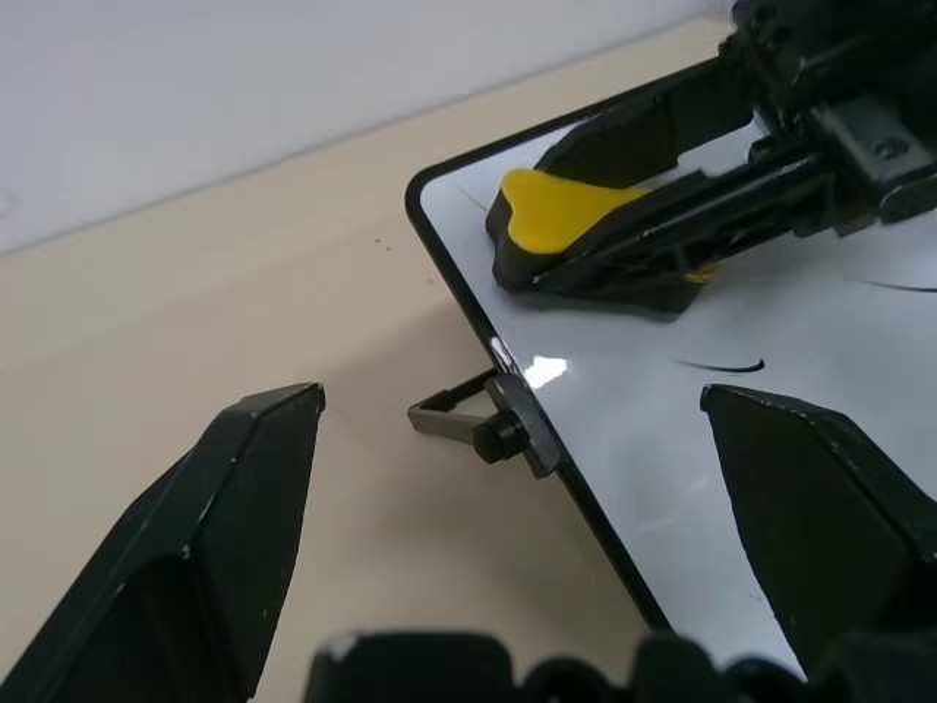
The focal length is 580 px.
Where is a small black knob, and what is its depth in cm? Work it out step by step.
Pixel: (499, 438)
Edge pixels: (478, 452), (521, 424)
Size in the image = √((521 - 478)² + (452 - 424)²) = 51 px
Physical size ≈ 1.5 cm
Depth = focal length · physical size / size in the image = 580 · 1.5 / 51 = 17.1 cm
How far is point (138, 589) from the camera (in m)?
0.058
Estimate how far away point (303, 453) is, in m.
0.093
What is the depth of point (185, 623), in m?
0.062
